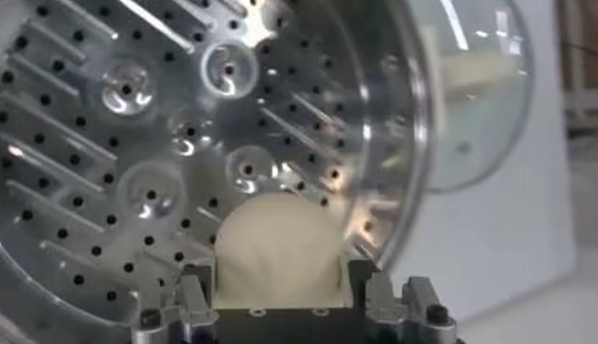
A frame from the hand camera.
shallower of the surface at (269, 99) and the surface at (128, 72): The surface at (128, 72).
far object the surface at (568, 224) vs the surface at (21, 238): The surface at (568, 224).
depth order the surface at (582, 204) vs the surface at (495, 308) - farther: The surface at (582, 204).
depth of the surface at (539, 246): 67 centimeters.
